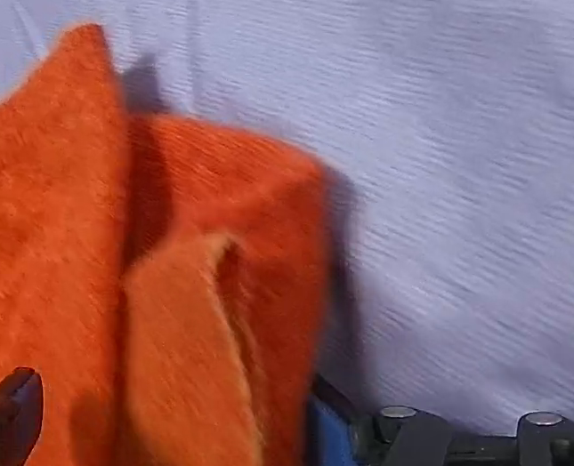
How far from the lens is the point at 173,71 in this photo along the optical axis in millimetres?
200

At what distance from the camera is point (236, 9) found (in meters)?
0.190

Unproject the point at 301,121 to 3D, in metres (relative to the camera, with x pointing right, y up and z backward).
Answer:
(0.004, 0.027, -0.164)

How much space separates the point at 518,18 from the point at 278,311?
7.7 cm

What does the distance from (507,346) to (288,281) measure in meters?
0.044

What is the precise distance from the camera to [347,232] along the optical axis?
14.2 centimetres

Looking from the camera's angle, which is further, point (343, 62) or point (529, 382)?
point (343, 62)

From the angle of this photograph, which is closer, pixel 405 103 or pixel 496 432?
pixel 496 432

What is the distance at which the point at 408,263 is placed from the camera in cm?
13.7

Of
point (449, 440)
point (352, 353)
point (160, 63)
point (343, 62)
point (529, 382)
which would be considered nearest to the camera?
point (449, 440)

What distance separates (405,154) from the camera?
0.468ft

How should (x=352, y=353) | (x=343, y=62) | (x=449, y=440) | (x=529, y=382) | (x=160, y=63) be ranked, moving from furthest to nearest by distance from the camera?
1. (x=160, y=63)
2. (x=343, y=62)
3. (x=352, y=353)
4. (x=529, y=382)
5. (x=449, y=440)

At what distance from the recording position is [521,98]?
0.125 meters

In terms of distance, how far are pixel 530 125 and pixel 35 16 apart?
0.243 metres

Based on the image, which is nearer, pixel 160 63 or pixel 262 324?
pixel 262 324

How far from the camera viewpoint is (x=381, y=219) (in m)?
0.143

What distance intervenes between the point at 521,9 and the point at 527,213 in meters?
0.042

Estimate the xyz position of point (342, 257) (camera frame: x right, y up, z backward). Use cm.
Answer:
(1.1, -0.5, -13.8)

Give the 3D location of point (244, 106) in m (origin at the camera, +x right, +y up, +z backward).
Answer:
(-0.011, 0.034, -0.179)

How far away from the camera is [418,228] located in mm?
137

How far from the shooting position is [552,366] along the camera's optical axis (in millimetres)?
112

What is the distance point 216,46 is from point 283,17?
26mm
